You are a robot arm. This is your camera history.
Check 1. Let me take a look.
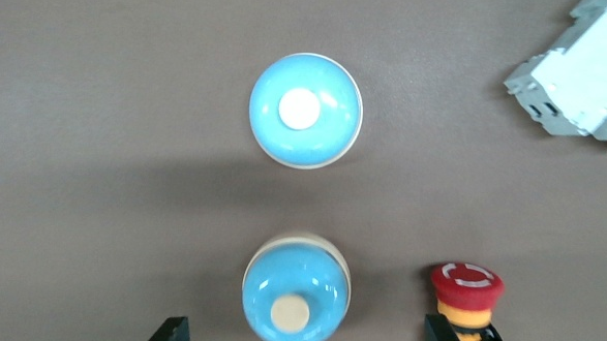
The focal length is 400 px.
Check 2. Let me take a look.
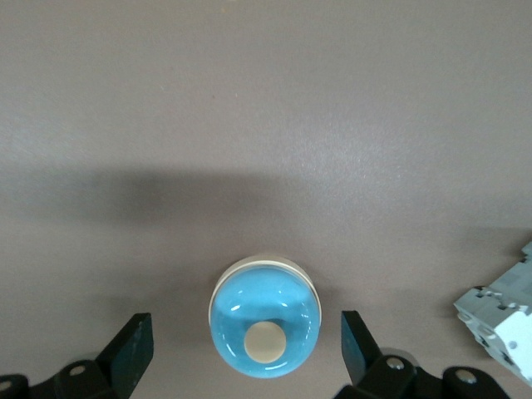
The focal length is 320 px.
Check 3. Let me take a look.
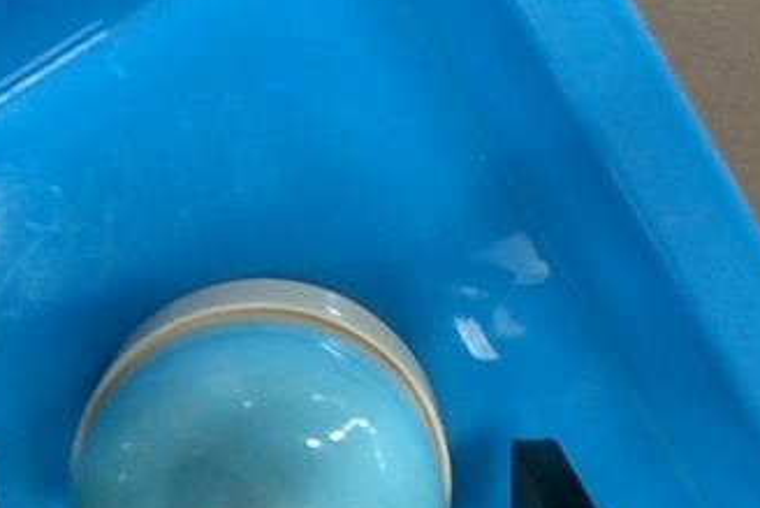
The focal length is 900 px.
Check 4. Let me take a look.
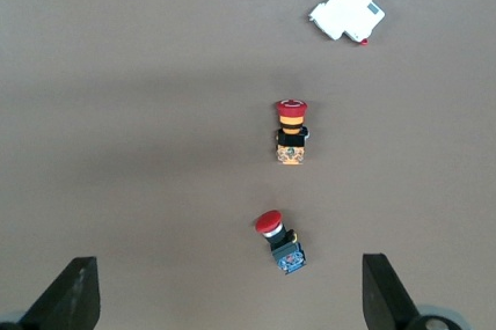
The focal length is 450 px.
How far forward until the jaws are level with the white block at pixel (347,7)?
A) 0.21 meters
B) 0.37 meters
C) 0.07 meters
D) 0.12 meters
B)
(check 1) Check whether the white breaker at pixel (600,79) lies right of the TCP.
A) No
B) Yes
B)
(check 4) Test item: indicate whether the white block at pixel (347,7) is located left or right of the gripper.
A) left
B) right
B)
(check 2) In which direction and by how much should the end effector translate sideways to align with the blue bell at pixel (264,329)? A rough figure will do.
right 0.01 meters
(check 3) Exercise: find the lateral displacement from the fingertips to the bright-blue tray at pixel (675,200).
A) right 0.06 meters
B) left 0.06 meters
A)
